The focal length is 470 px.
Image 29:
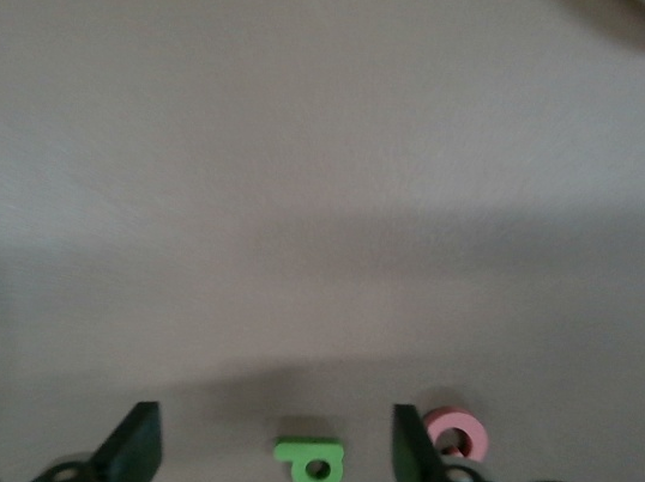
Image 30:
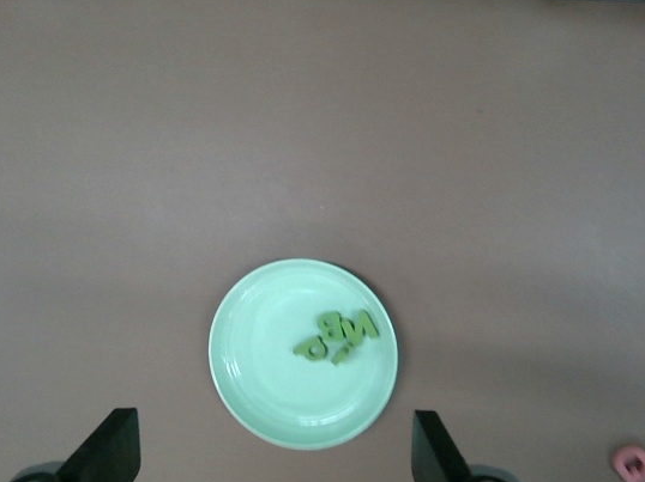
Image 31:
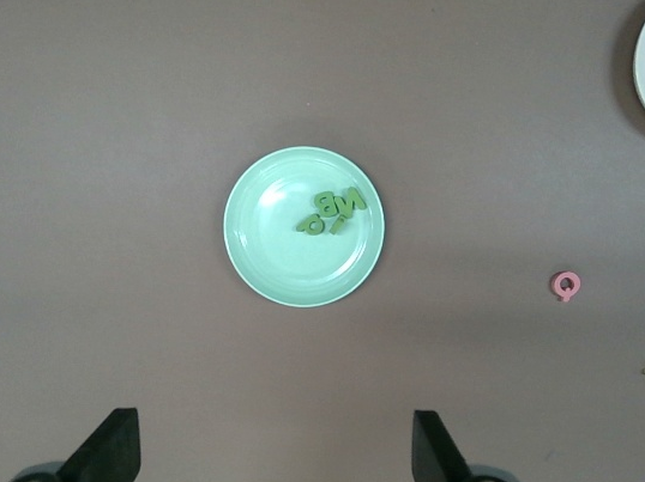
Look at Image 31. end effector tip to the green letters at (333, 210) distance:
44.2 centimetres
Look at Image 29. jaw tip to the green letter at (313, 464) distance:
6.5 centimetres
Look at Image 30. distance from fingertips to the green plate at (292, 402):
35.5 centimetres
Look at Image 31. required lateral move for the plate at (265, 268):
left
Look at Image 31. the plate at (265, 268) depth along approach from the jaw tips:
44.1 centimetres
